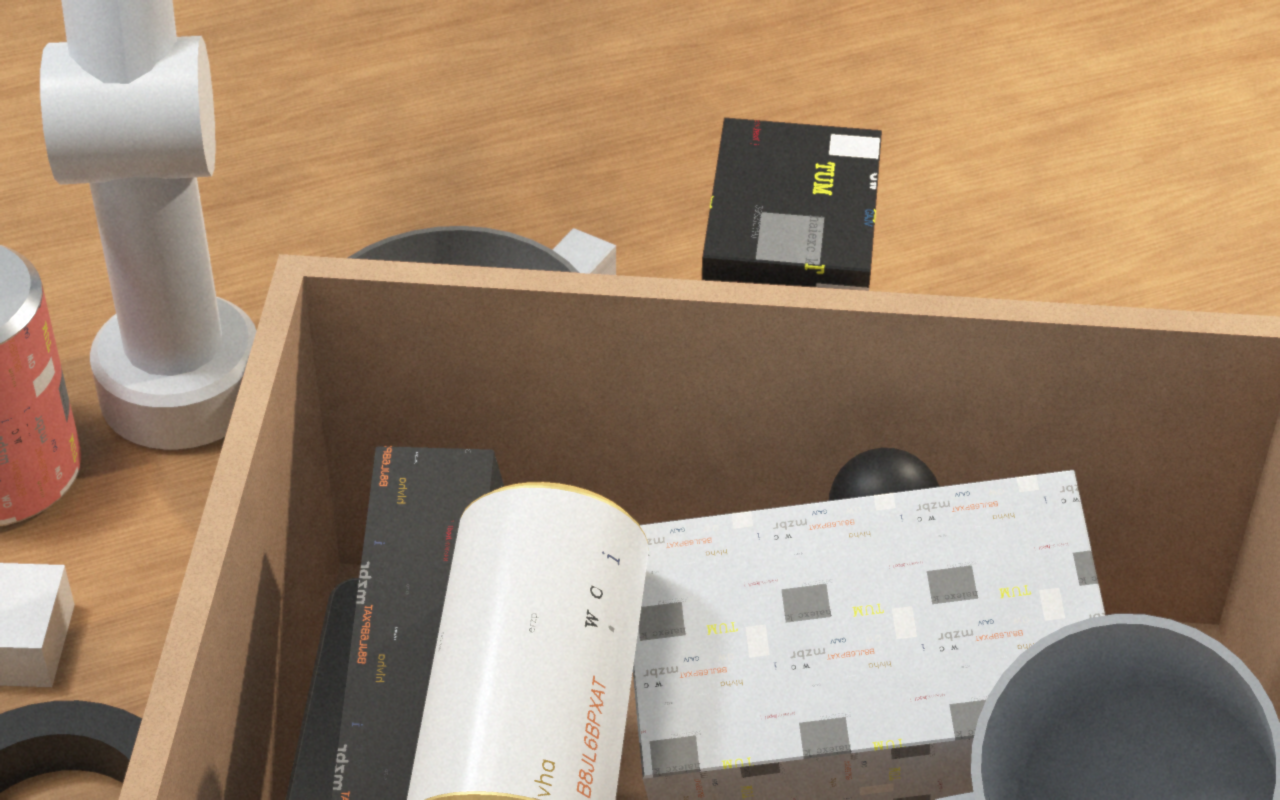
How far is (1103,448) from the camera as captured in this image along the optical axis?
0.924 meters

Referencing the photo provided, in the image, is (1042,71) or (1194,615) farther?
(1042,71)

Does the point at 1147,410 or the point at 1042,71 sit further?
the point at 1042,71

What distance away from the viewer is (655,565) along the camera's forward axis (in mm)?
825

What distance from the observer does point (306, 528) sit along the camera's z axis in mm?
934

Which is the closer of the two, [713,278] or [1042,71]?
[713,278]

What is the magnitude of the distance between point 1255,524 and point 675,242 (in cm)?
35.2

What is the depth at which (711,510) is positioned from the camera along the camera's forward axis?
38.16 inches

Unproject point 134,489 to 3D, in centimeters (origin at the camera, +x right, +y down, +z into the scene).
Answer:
(-22.6, 4.0, 104.8)

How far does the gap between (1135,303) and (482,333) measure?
381 mm

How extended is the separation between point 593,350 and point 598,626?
0.574 feet

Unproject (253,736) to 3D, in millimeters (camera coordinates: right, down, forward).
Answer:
(-142, 124, 860)

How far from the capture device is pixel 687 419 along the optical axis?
93.3 cm

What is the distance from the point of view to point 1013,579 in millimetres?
807

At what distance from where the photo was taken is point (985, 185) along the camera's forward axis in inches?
47.33

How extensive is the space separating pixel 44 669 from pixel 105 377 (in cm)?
15.0

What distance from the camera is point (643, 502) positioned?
3.180 feet
